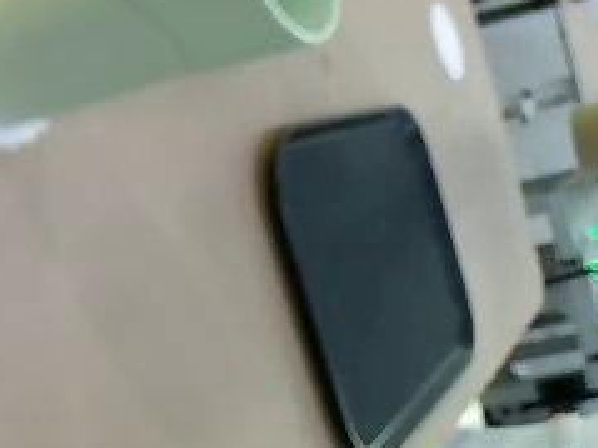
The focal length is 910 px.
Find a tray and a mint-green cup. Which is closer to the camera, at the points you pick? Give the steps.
Tray: at (379, 279), depth ≈ 76.0 cm
Mint-green cup: at (141, 6), depth ≈ 31.9 cm
Compare the depths: 31.9 < 76.0
Closer to the camera: mint-green cup
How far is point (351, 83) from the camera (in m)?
0.793
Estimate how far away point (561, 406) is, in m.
2.767
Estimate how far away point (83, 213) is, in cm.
43.6
